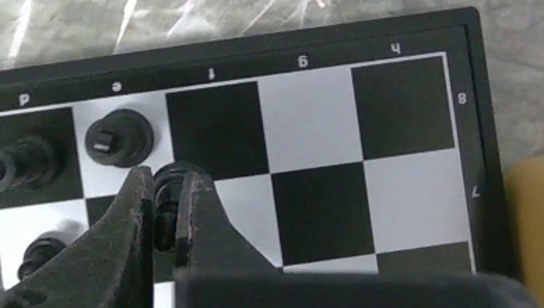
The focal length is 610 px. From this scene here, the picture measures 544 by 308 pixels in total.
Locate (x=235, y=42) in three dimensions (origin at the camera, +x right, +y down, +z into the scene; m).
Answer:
(-0.013, -0.038, 0.205)

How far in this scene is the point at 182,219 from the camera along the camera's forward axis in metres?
0.107

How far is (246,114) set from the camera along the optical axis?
0.674 ft

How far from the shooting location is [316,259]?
0.691 feet

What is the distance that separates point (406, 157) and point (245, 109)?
0.057m

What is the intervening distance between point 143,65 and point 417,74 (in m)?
0.093

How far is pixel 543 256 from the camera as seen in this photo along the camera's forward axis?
20.5 cm

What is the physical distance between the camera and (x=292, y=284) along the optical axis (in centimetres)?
3.5

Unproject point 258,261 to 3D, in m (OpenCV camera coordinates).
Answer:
(-0.002, 0.015, 0.090)

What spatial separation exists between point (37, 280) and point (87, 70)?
0.132 metres

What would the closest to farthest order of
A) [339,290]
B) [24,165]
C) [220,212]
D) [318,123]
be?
[339,290]
[220,212]
[24,165]
[318,123]

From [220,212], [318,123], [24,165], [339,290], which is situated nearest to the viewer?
[339,290]

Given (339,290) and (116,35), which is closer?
(339,290)

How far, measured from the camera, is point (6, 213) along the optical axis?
199mm

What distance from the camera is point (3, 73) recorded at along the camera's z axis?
0.197 m

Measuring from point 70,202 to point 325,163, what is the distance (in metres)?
0.087

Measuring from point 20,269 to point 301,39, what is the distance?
0.122 meters

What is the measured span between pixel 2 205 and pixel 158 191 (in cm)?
10.0

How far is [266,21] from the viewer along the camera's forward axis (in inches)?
8.69

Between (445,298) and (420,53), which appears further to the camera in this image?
(420,53)

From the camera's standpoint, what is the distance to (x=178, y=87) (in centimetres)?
20.2

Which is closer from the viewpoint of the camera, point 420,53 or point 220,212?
point 220,212

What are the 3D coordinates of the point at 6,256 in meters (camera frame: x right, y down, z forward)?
(-0.090, 0.035, 0.200)
